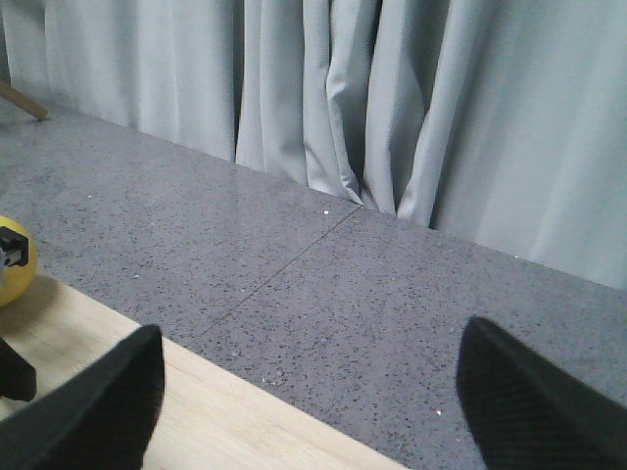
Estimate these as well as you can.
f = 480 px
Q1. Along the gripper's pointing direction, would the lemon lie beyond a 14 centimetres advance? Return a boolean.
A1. true

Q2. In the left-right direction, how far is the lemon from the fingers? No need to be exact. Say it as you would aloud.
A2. twenty centimetres left

